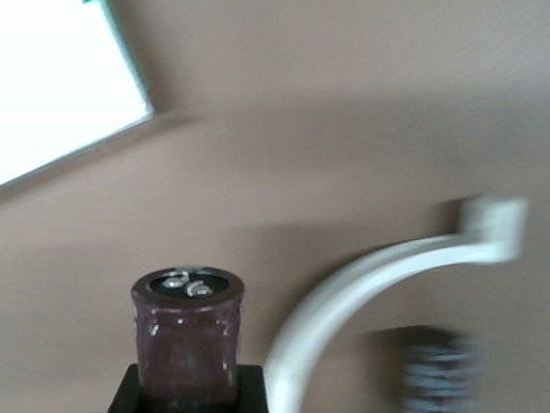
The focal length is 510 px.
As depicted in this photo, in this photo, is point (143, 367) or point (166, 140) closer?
point (143, 367)

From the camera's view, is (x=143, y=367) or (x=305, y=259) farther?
(x=305, y=259)

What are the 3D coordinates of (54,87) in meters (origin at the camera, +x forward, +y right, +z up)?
(0.176, -0.078, 0.042)

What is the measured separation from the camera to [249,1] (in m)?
0.213

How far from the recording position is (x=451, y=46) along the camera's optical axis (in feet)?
0.737

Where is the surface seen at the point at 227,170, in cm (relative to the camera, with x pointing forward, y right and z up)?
(22.5, -2.1, 1.6)

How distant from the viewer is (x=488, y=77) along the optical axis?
0.750 ft

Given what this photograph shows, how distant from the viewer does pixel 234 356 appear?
13.1cm

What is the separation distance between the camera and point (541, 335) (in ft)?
0.829

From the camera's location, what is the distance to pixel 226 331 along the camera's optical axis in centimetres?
12.5

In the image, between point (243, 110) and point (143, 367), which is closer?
point (143, 367)

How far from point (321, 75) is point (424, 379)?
136 millimetres

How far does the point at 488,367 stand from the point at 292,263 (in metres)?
0.110

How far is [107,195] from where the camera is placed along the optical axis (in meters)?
0.221

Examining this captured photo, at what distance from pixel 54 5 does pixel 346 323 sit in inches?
7.10

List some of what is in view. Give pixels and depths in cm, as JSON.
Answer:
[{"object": "dark cylindrical electrolytic capacitor", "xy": [187, 384], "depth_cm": 12.4}]

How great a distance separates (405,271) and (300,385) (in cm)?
7.9

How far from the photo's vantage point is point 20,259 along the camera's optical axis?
0.730 ft
